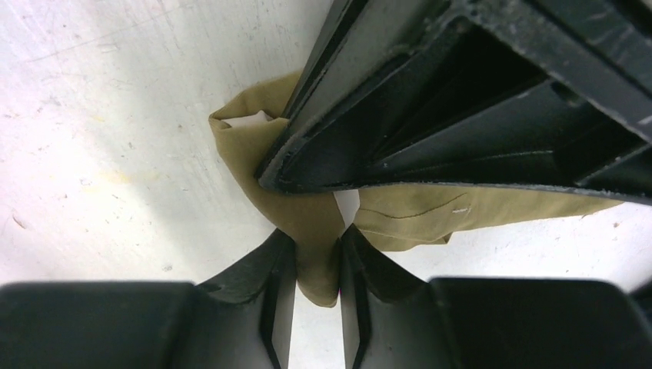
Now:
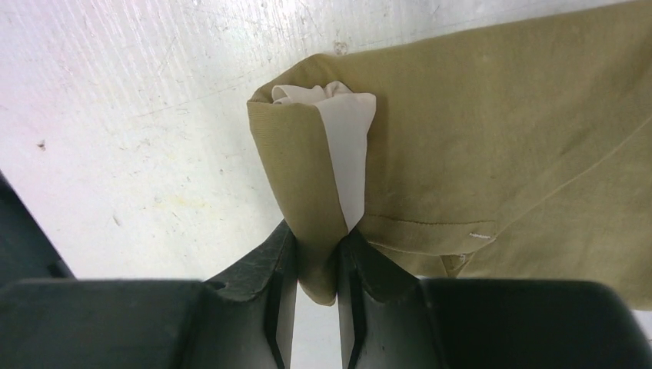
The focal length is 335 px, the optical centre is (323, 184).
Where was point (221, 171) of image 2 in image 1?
[180, 128]
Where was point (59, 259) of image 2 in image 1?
out of view
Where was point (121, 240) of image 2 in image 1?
[34, 246]
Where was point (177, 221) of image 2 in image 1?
[120, 204]
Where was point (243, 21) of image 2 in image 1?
out of view
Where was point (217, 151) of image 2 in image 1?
[171, 100]
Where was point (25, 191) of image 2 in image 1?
out of view
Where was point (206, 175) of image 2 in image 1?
[158, 136]
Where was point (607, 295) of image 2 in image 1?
on the gripper
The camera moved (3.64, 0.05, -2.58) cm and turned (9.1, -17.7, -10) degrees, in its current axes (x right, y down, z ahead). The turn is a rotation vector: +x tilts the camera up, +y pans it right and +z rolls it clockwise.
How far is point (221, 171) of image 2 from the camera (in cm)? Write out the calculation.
In image 1: (180, 128)
Lens distortion: small
Corrected for the turn = (180, 128) rotated by (-9.1, 17.7, 10) degrees = (298, 171)
Parallax in x = 298 - 221 = 77 px
Pixels from centre = 298 - 323 = -25 px
Depth = (focal length · move right - pixels from centre · move ahead) / parallax = (335 · 3.64 - (-25) · (-2.58)) / 77 = (1219.4 - 64.5) / 77 = 1154.9 / 77 = 15.0 cm
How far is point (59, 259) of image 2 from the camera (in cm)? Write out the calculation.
In image 1: out of view, so can't triangulate
Depth by eye ≈ 20.8 cm
